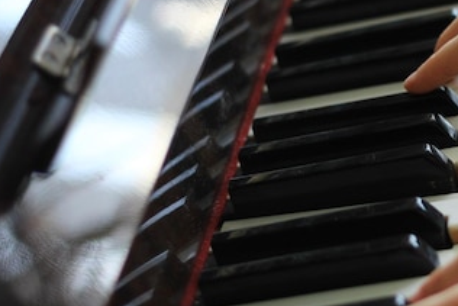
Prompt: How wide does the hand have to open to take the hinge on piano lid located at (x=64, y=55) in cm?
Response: 2.4 centimetres.

